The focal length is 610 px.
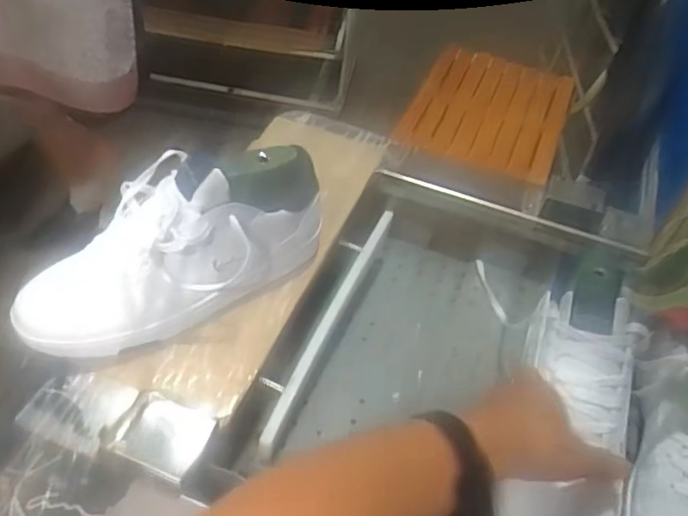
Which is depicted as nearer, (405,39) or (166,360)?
(166,360)

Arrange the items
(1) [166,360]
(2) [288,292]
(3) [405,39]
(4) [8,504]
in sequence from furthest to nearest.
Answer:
(3) [405,39]
(2) [288,292]
(1) [166,360]
(4) [8,504]

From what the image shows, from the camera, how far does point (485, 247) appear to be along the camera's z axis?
77.5 cm

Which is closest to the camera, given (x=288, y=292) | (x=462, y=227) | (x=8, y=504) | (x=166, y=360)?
(x=8, y=504)

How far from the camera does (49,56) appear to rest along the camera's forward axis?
1.162 meters

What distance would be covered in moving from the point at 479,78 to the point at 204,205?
83.8 cm

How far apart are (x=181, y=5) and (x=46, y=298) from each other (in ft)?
5.193

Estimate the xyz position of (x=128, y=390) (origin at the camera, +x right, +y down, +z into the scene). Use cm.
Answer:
(-18.6, 11.4, 52.8)

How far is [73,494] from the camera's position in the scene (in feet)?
1.527

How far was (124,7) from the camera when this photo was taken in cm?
113.7

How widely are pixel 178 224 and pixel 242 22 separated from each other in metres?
1.487

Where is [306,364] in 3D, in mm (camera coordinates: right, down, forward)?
(-35, 99, 569)

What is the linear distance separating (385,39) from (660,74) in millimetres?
1328

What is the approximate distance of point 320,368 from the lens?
627 millimetres

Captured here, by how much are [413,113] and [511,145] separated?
18.2 centimetres

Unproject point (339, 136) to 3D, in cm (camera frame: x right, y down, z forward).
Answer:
(-0.6, -15.9, 80.0)

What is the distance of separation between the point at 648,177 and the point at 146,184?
665mm

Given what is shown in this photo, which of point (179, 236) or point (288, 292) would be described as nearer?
point (179, 236)

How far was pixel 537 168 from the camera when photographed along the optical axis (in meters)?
1.037

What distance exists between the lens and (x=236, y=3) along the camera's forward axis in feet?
6.039

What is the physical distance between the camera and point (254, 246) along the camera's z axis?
0.574 m

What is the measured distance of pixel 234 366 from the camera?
55.3 centimetres
